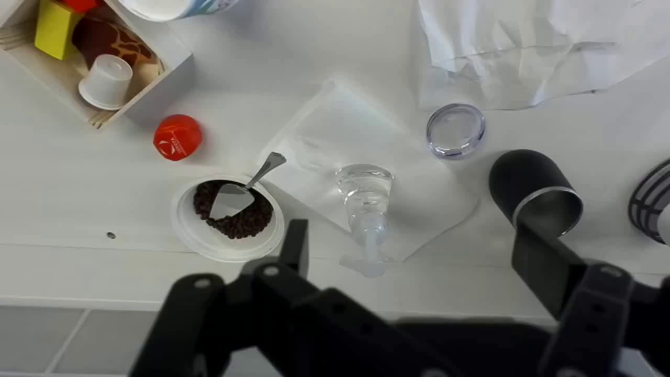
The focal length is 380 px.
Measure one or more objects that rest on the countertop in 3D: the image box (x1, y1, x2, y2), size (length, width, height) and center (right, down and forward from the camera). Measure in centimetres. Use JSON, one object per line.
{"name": "red coffee capsule", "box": [153, 115, 202, 161], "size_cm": [4.8, 4.0, 5.0], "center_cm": [-19.6, -6.9, 49.0]}

